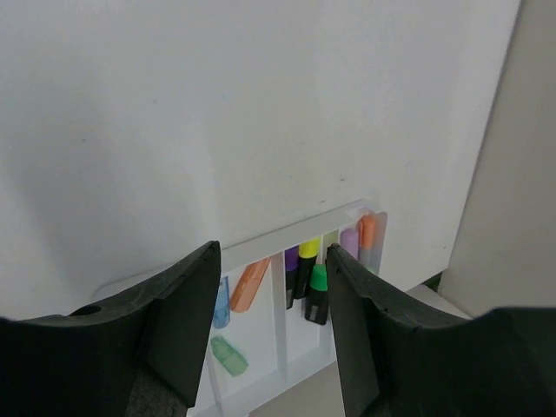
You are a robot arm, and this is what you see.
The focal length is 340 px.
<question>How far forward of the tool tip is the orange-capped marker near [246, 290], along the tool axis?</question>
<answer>4.0 inches.</answer>
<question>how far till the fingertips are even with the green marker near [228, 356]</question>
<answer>2.1 inches.</answer>
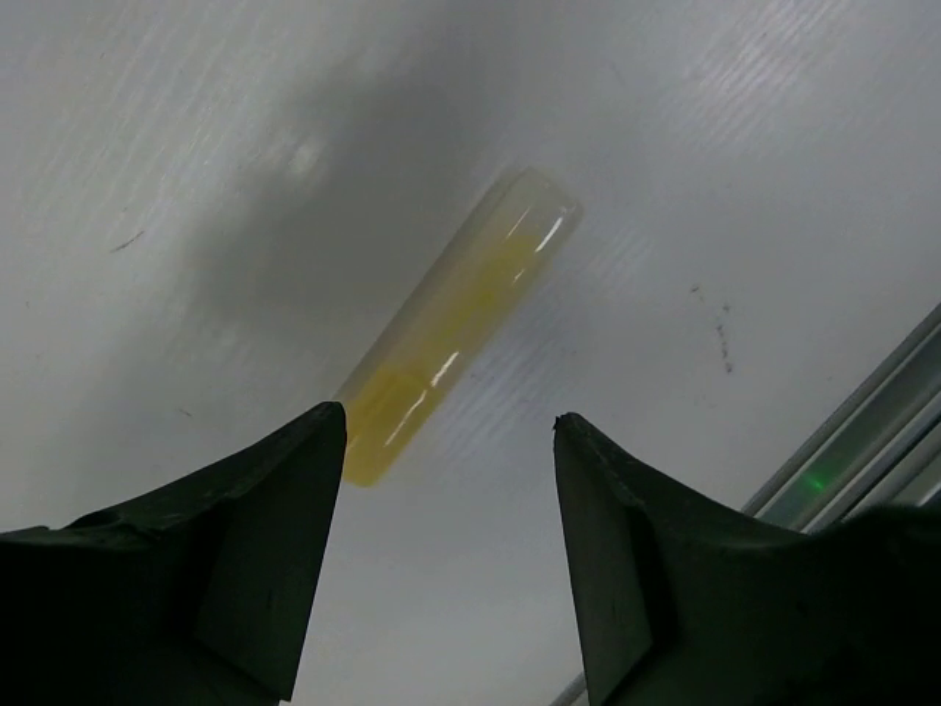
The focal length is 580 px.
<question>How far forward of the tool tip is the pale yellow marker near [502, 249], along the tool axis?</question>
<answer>2.4 inches.</answer>
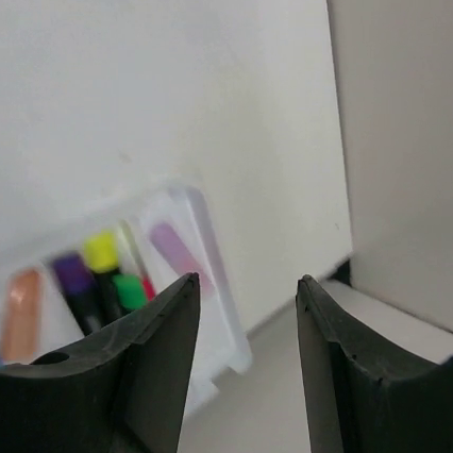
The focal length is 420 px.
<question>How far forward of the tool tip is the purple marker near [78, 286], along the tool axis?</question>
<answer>4.8 inches.</answer>
